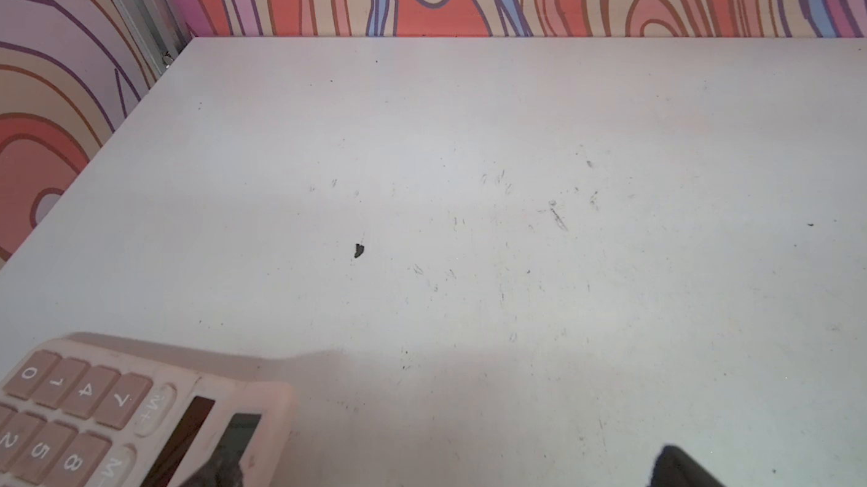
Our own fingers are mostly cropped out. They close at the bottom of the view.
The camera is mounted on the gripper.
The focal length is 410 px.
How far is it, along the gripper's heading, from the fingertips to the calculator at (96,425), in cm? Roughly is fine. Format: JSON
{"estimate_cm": 5}
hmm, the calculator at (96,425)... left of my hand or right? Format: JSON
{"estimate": "left"}
